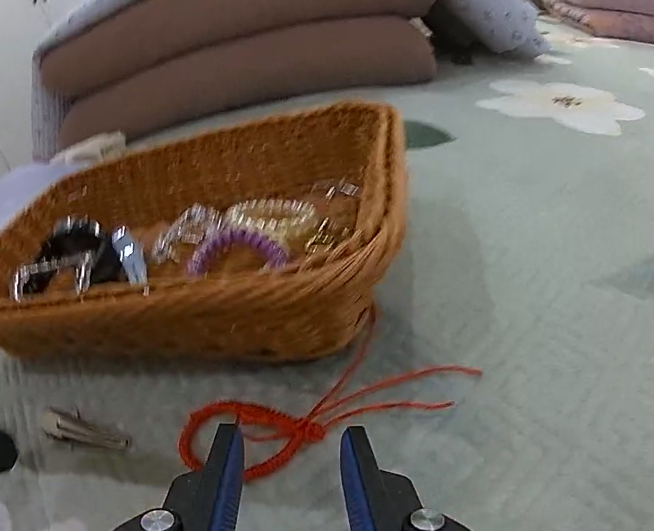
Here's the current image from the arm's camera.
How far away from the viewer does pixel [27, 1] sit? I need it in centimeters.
Looks like 113.6 cm.
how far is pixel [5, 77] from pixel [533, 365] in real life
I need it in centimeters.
About 163.9 cm apart.
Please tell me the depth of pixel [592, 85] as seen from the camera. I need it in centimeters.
The camera is 47.2 cm from pixel [592, 85].
